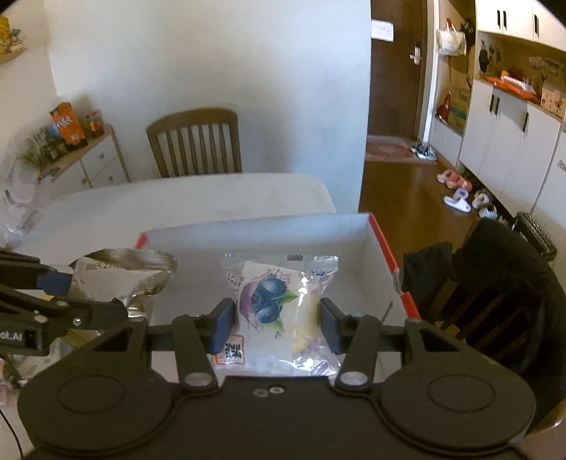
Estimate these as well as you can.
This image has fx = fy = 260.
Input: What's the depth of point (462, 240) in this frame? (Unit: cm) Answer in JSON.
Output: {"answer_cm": 142.3}
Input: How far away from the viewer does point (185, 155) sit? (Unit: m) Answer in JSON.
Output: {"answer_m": 1.198}
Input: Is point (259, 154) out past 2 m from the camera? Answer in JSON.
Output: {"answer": false}
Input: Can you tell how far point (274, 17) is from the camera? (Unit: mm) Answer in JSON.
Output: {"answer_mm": 784}
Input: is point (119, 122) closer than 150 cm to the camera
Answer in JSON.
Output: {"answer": true}
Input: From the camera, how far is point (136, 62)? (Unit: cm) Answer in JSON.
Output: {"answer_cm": 88.2}
